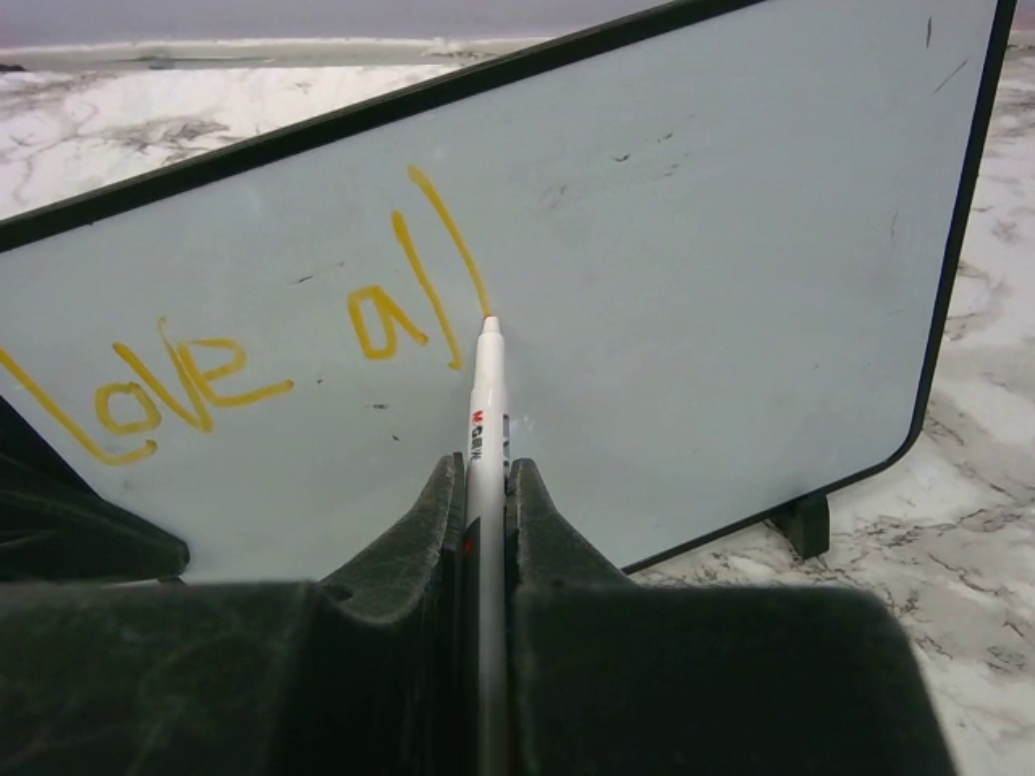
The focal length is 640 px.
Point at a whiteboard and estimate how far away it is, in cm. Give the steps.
Location: (702, 209)
Edge pixels: (74, 470), (972, 181)
Apparent span = √((972 − 74)² + (470 − 181)²) = 943 px
Physical span ≈ 28.2 cm
Distance = focal length × physical span ÷ apparent span = 640 × 28.2 ÷ 943 = 19.1 cm
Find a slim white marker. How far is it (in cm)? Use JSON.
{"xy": [487, 432], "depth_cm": 14.9}
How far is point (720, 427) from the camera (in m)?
0.237
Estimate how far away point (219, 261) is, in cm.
15.1
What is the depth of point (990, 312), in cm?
34.2
